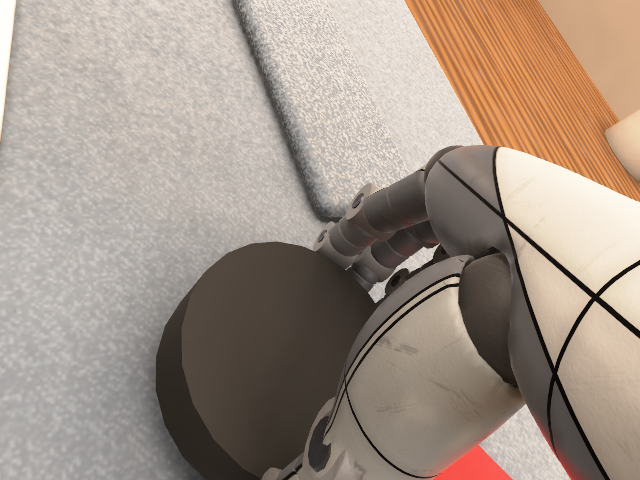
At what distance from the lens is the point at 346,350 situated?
18.0cm

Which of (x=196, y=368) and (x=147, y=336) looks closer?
(x=196, y=368)

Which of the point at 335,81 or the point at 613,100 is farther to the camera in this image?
the point at 613,100

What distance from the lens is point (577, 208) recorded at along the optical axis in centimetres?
7.9

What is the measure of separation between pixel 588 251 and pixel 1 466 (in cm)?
16.5

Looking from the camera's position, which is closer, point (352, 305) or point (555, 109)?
point (352, 305)

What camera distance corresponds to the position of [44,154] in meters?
0.20

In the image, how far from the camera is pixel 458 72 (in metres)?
0.57

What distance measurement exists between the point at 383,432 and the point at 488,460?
191 millimetres

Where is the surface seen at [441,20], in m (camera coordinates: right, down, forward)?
(0.160, -0.289, 0.628)

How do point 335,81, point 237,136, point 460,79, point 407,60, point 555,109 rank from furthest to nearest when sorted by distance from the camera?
point 555,109, point 460,79, point 407,60, point 335,81, point 237,136

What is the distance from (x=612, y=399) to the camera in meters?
0.06

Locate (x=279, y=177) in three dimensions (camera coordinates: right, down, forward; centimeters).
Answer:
(-2.3, -3.5, 26.8)

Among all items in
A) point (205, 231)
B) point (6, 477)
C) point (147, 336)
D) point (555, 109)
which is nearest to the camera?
point (6, 477)

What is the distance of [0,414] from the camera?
147 millimetres

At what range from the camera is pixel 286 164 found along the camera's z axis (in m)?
0.28

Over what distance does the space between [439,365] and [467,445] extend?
0.064 ft

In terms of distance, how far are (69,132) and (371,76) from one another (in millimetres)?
249

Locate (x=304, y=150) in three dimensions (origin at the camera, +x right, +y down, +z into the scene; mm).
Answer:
(-9, -51, 273)

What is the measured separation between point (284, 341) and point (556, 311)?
11.2 centimetres

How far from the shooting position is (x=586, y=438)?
59mm

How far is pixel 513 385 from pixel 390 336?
0.075 feet

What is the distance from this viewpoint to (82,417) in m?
0.16
